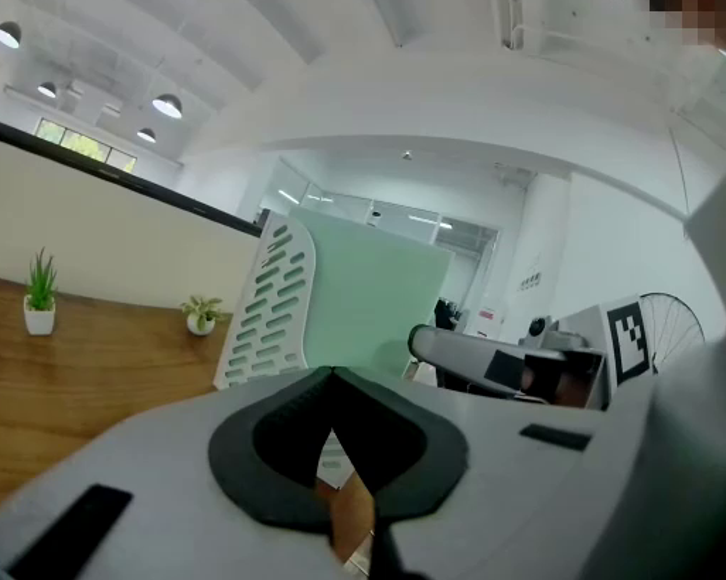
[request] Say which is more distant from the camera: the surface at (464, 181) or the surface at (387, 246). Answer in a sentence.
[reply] The farther one is the surface at (464, 181).
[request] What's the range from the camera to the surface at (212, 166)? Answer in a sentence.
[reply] Its depth is about 3.04 meters.
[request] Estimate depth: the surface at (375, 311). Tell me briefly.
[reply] 0.24 meters, roughly.
